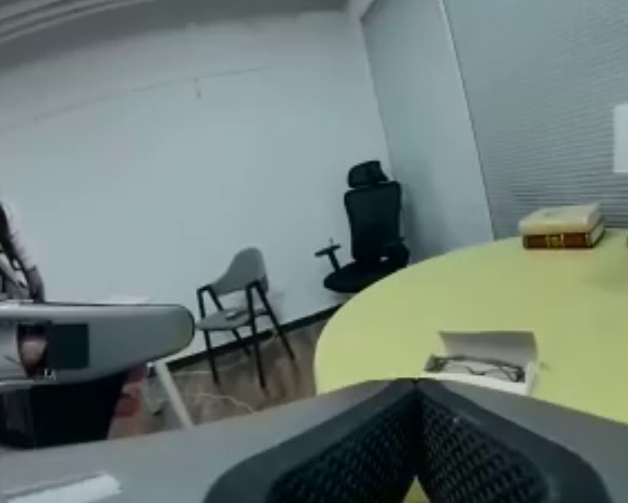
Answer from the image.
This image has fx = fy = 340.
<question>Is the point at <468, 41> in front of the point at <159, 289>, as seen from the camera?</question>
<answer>Yep.</answer>
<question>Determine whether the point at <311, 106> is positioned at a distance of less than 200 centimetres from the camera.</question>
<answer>Nope.</answer>
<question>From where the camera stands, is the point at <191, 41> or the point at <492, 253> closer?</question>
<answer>point at <492, 253></answer>
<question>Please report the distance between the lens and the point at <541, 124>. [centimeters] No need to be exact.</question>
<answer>106</answer>
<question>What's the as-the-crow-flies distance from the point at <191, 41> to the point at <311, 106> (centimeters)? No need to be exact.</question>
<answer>111</answer>
